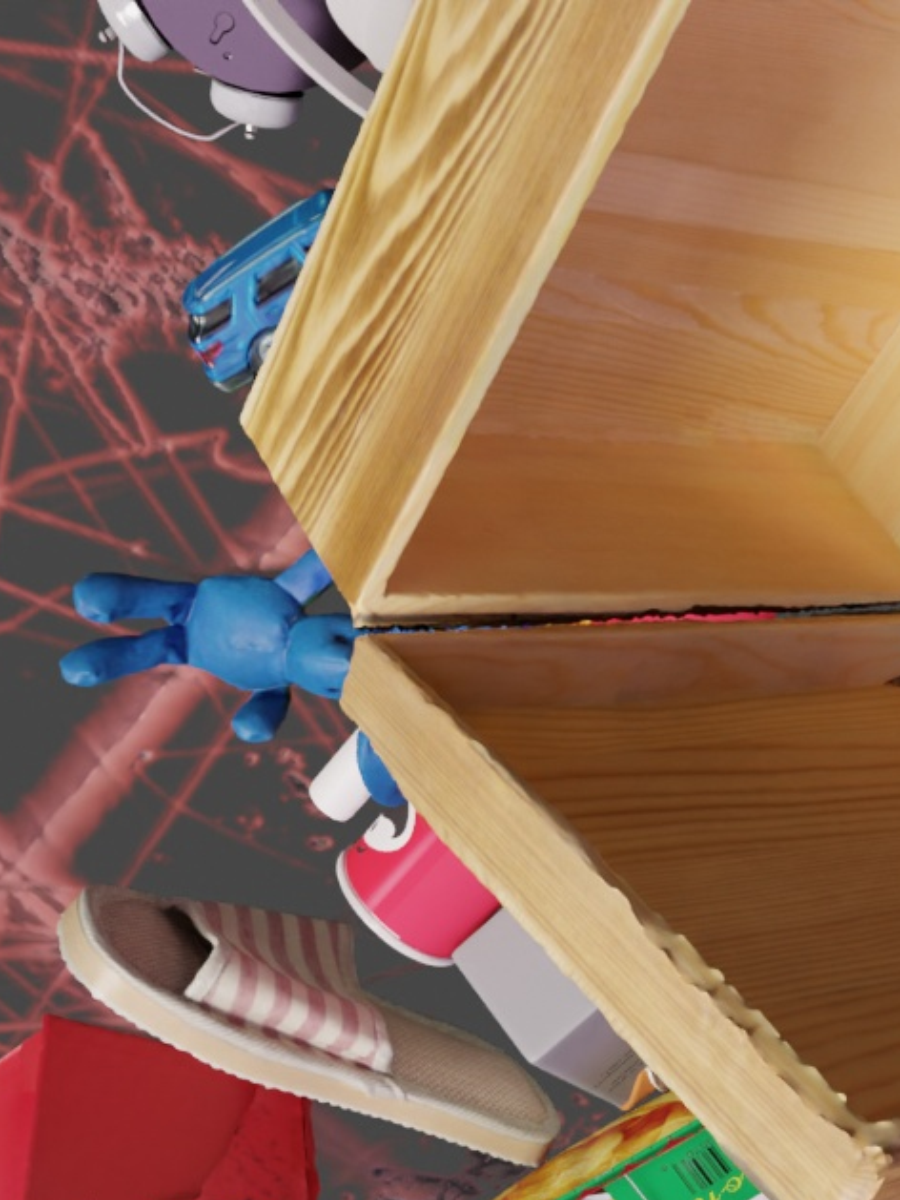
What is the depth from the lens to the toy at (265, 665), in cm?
69.5
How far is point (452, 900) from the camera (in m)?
0.696
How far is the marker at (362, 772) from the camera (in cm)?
73.9
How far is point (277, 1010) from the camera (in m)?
0.749
